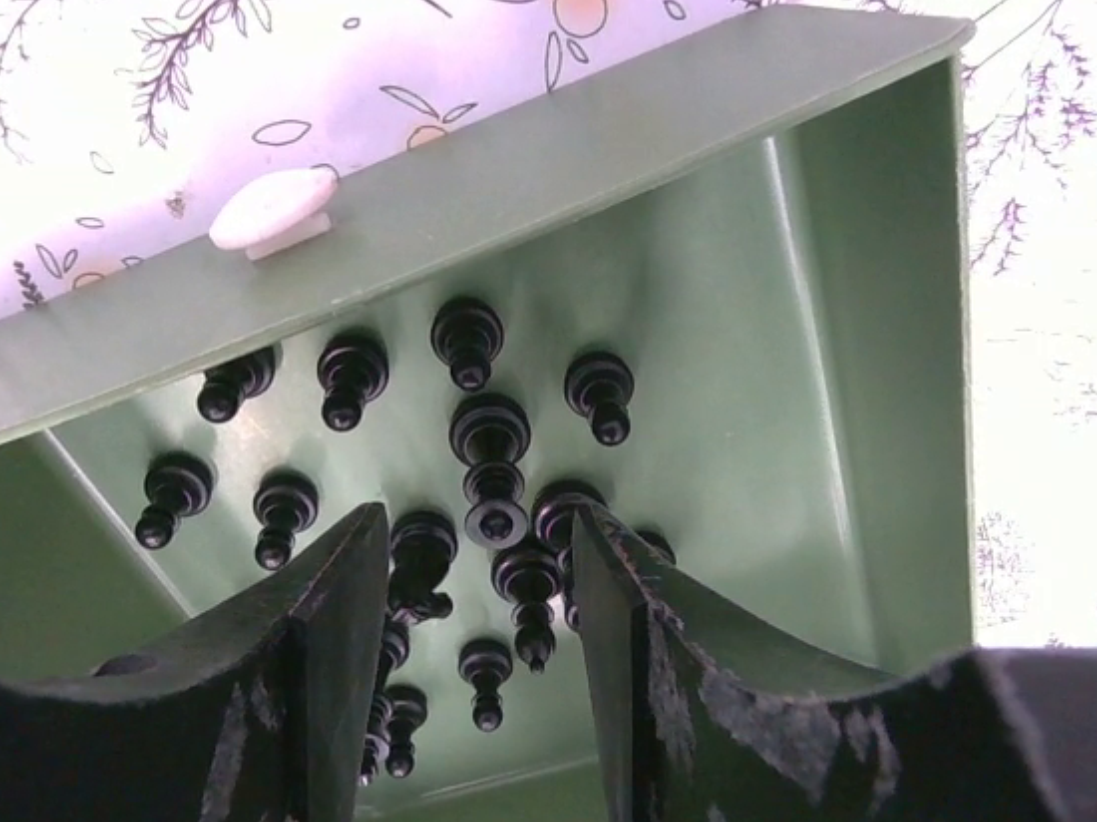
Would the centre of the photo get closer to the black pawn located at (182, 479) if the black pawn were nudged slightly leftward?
no
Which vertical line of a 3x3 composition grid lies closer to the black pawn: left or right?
left
